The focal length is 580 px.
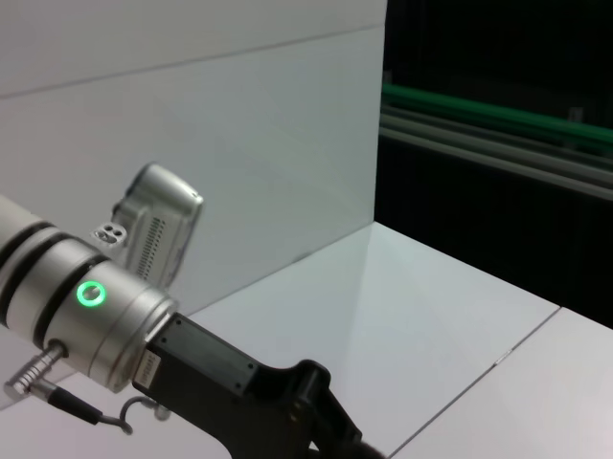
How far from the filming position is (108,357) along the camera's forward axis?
1.076 feet

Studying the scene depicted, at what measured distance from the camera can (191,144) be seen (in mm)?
736

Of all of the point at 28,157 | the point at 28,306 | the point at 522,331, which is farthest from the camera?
the point at 522,331

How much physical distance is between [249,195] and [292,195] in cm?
8.5

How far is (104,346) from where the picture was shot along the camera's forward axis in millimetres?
327

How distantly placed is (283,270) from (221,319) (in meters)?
0.15

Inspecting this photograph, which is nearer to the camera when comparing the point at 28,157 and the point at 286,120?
the point at 28,157

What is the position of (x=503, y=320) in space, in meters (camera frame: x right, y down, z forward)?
(0.269, 0.128, 0.825)

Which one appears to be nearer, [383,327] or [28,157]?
[28,157]

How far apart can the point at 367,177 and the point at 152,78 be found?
0.45 metres

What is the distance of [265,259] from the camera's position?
0.91 m

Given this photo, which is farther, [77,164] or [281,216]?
[281,216]

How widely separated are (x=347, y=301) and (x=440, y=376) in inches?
7.59

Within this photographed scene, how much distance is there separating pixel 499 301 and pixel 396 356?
0.654 ft

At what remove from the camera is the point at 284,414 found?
330mm

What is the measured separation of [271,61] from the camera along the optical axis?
0.77m

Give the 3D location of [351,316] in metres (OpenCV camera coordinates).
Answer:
(0.057, 0.126, 0.847)

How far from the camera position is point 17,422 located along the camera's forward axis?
0.71 metres

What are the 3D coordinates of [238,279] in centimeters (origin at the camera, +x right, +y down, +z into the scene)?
(-11.4, 7.5, 88.9)

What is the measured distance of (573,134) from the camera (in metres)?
1.24

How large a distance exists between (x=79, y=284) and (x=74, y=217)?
377mm

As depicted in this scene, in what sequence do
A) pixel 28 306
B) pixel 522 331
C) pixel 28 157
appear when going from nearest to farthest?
pixel 28 306
pixel 28 157
pixel 522 331

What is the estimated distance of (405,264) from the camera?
960 millimetres
